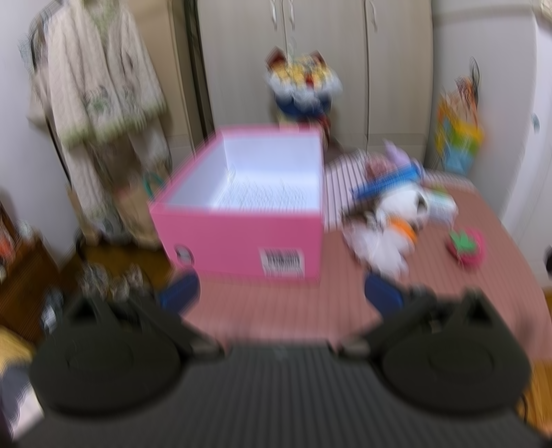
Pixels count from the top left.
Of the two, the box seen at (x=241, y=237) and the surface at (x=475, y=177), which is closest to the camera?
The box seen at (x=241, y=237).
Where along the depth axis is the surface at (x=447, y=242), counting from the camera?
Looks like 347 millimetres.
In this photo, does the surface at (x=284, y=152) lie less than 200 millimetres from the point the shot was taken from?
no
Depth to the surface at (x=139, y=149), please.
1132 millimetres.
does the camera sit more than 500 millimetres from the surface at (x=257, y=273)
no
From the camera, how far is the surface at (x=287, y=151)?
The depth is 512 millimetres.
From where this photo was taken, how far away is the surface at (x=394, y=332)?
Looks like 64 millimetres.
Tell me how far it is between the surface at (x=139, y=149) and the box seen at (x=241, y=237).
About 1128 millimetres, straight-line.
